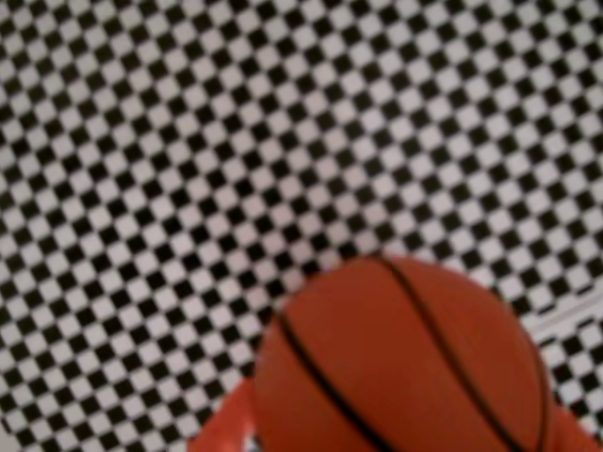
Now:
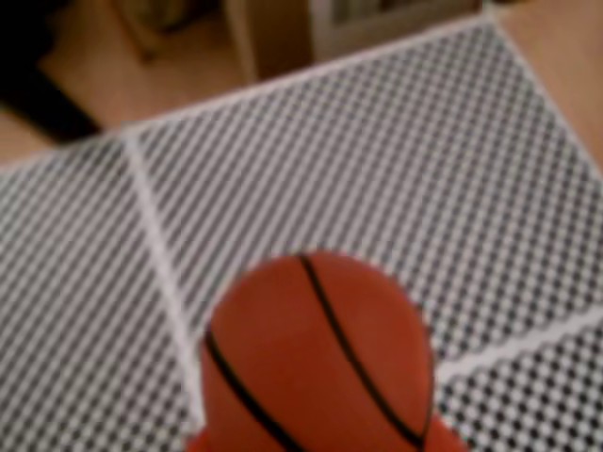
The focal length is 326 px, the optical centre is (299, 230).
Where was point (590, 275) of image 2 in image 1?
out of view
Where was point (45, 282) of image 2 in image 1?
out of view
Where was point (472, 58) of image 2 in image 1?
out of view
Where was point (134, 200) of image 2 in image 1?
out of view
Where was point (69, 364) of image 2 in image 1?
out of view
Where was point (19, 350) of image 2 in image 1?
out of view
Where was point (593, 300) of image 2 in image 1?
out of view
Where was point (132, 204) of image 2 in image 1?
out of view
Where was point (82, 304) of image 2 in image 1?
out of view
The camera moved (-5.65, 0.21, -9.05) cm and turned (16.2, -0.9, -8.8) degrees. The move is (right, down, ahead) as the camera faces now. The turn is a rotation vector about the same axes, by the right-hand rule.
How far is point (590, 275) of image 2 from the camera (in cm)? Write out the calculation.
Match in image 1: out of view, so can't triangulate
Estimated depth ≈ 19.6 cm
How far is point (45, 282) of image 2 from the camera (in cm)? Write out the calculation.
Match in image 1: out of view, so can't triangulate
Estimated depth ≈ 20.3 cm
